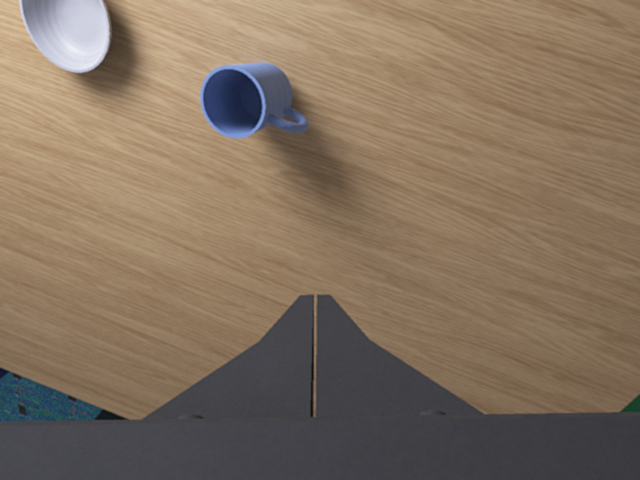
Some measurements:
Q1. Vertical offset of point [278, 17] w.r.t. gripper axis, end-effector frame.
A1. 3.4 in up

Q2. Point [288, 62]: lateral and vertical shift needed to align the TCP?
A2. 1.3 in to the left, then 1.7 in up

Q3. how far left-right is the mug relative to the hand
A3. 3.5 in to the left

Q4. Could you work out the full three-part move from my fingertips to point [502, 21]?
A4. 7.3 in to the right, then 3.2 in up, then 13.6 in forward

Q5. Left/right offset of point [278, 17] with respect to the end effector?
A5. 1.6 in to the left

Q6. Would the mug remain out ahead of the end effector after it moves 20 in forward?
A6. No

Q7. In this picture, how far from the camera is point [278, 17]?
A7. 16.2 in

